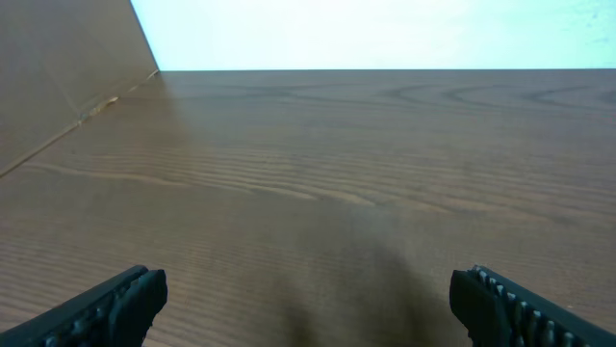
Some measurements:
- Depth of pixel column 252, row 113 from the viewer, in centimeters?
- 50.8 cm
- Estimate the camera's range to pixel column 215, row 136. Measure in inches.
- 18.3 in
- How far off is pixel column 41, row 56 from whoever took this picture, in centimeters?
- 49.1 cm
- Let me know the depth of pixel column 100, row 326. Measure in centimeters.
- 6.8 cm
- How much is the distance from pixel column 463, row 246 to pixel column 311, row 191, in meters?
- 0.160 m
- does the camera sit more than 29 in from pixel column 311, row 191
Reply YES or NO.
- NO
